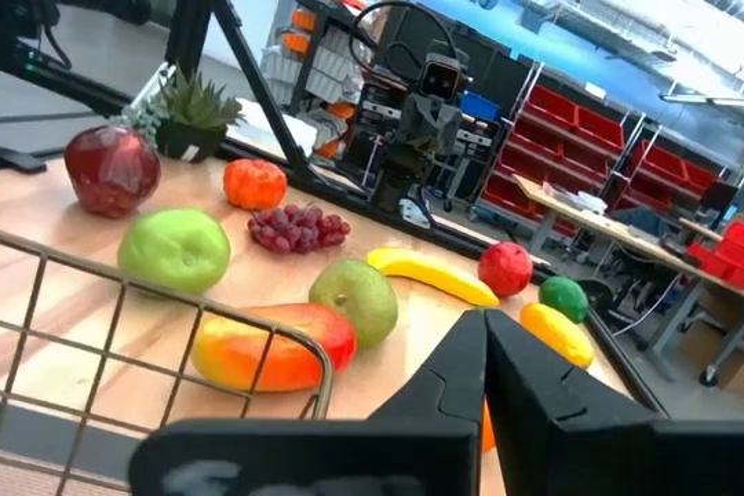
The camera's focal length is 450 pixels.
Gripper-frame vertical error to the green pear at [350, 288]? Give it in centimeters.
Down: 10.5 centimeters
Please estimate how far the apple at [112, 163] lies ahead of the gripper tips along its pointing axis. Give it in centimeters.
30.9 centimeters
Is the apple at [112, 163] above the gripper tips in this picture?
Yes
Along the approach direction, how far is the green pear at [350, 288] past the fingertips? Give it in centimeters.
24.2 centimeters
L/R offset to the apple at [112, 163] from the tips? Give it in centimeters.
Left: 30.8 centimeters
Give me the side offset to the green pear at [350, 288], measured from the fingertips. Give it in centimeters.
Left: 8.3 centimeters
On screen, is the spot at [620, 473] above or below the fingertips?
Below
